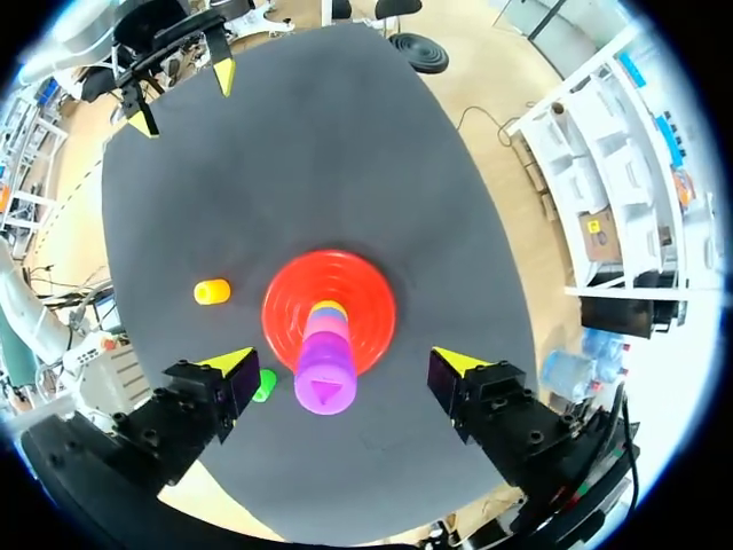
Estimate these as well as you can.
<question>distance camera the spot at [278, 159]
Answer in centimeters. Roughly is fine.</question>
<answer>31 cm</answer>
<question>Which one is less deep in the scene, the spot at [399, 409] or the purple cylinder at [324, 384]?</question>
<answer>the purple cylinder at [324, 384]</answer>
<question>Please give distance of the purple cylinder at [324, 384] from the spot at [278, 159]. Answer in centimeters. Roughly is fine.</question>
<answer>31 cm</answer>
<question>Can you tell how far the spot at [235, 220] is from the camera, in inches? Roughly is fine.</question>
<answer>12 in</answer>
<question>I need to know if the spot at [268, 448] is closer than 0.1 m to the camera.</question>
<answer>no</answer>
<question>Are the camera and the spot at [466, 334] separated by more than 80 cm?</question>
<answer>no</answer>
